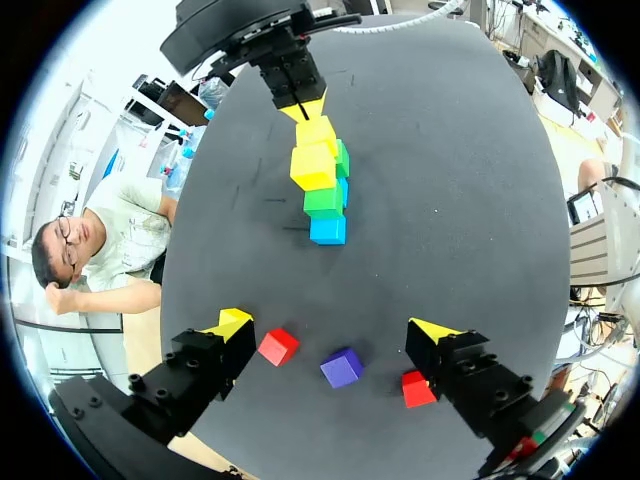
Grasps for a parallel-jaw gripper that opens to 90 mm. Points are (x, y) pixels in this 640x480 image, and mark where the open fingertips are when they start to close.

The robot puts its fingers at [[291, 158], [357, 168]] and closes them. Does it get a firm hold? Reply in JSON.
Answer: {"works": true}

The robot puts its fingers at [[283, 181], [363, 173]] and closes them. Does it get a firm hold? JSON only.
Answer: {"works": true}

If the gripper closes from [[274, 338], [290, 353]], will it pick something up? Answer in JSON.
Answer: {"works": false, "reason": "too_narrow"}

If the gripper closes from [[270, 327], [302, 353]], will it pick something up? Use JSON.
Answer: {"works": true}

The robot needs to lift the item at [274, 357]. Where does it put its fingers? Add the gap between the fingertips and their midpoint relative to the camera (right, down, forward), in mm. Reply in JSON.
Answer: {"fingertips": [[265, 332], [300, 360]], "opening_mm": 54, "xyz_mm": [-55, 118, 222]}

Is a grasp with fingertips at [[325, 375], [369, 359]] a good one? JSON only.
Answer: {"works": true}

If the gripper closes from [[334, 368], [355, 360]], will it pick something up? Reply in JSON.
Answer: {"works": false, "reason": "too_narrow"}

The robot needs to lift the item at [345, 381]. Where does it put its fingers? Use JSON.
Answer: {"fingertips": [[331, 340], [356, 386]]}

